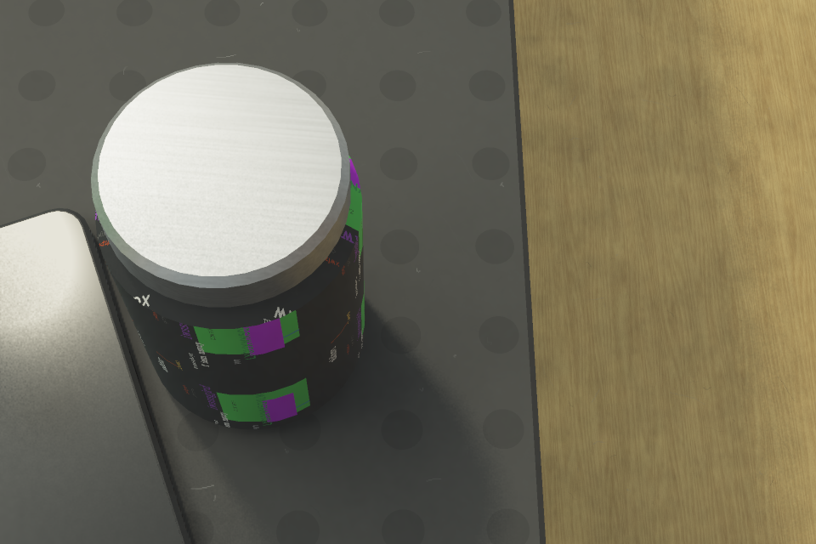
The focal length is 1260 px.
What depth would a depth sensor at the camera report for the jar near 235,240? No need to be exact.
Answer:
29 cm.
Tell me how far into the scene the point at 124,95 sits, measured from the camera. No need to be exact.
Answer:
43 cm.
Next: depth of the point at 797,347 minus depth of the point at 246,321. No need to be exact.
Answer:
106 cm.
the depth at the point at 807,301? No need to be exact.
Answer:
138 cm.
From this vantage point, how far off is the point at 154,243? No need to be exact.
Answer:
29 cm.
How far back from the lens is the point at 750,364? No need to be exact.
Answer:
135 cm.
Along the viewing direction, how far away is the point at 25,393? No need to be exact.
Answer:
37 cm.
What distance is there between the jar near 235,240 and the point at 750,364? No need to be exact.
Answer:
114 cm.
